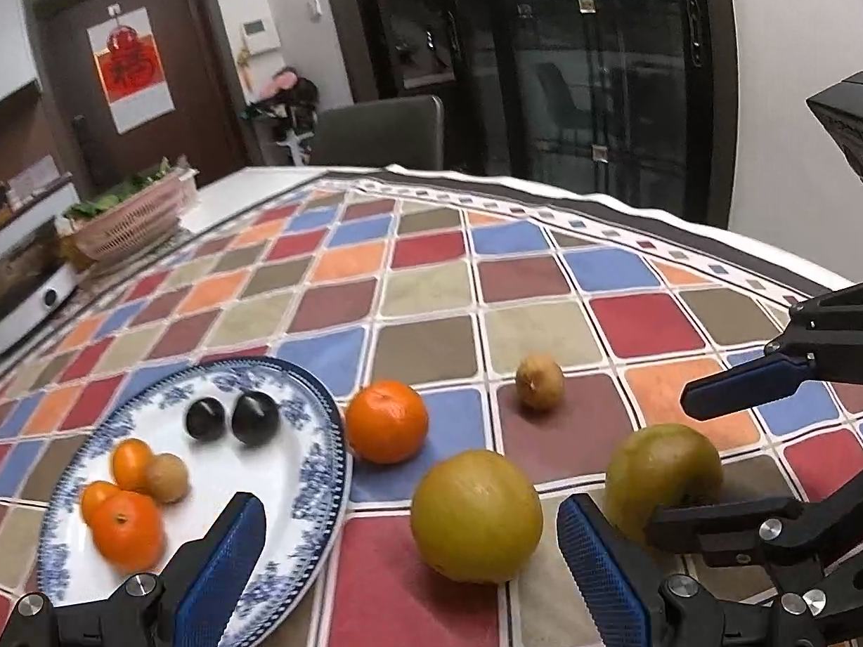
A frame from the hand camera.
Hauling the orange at <386, 414> over to the small brown fruit at <539, 376>, which side of the orange at <386, 414> is the trailing side, left or right?
Left.

If the orange at <386, 414> were nudged slightly to the left from the camera's view, would the orange at <386, 414> and the small brown fruit at <539, 376> end up closer together or further apart?
Further apart.

If I tell someone to run a cable straight from the camera to one object, which needs less cable, the large yellow round fruit at <476, 509> or the small brown fruit at <539, 376>?
The large yellow round fruit.

